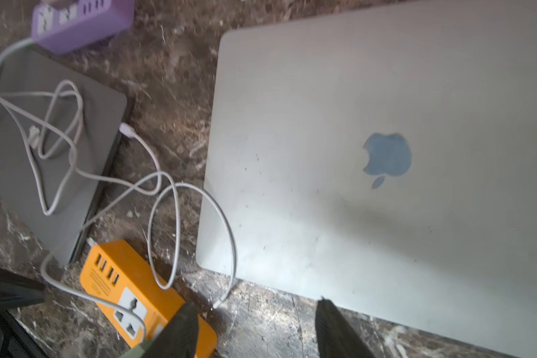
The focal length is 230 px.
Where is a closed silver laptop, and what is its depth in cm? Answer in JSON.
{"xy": [388, 151], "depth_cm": 16.1}
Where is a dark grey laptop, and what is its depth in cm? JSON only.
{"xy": [13, 171], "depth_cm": 33.9}
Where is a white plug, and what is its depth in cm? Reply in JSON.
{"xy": [127, 129], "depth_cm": 26.3}
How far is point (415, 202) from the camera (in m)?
0.154
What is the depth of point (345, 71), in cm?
17.6
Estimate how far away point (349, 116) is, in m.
0.173
